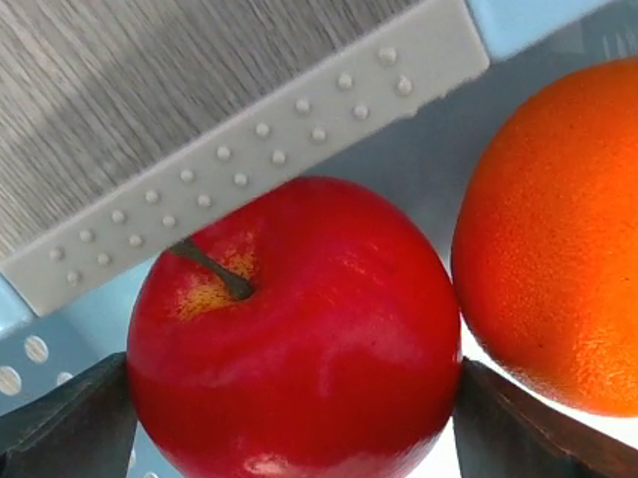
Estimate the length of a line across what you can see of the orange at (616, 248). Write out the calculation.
True size: about 7.4 cm
Opposite edges: (616, 62), (616, 415)
Size in pixels = 415 - 62 = 353 px
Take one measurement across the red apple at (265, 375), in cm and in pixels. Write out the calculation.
True size: about 7.3 cm
Opposite edges: (153, 440), (445, 273)
Size in pixels = sqrt((445 - 153)^2 + (440 - 273)^2) = 336 px
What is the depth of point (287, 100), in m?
0.086
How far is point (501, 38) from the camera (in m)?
0.081
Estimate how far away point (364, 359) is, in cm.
11.3
